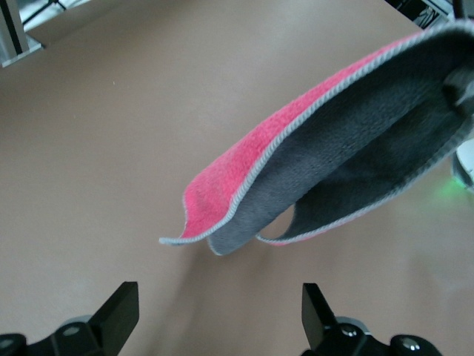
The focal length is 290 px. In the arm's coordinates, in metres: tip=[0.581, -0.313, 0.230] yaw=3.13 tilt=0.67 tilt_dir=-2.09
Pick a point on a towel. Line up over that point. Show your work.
Towel: pixel (333, 163)
Where the gripper would land: (166, 312)
Error right in the picture ≈ 0.085 m
Error up in the picture ≈ 0.092 m
Picture right, in the arm's axes = (cos(yaw), sin(yaw)) = (cos(3.13), sin(3.13)) = (-1.000, 0.012)
Picture up, in the arm's axes = (-sin(yaw), cos(yaw)) = (-0.012, -1.000)
Move = error right · picture right + error up · picture up = 0.085 · (-1.000, 0.012) + 0.092 · (-0.012, -1.000) = (-0.086, -0.091) m
Goal = tip + move = (0.581, -0.313) + (-0.086, -0.091) = (0.495, -0.404) m
Length of the move = √((-0.086)² + (-0.091)²) = 0.125 m
Lined up to begin with (within 0.02 m)? 0.125 ≥ 0.02, so no
